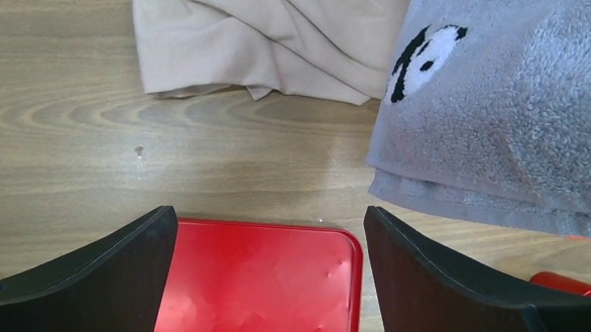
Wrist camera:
Operator: Suppose a toy car drives from the grey towel @ [490, 132] straight to the photo's right side. Does it have to cross the middle of the photo?
Robot: no
Operator: If every pixel's y were replaced by height minus y, which side would the grey towel @ [490, 132] land on, right or left?
Robot: right
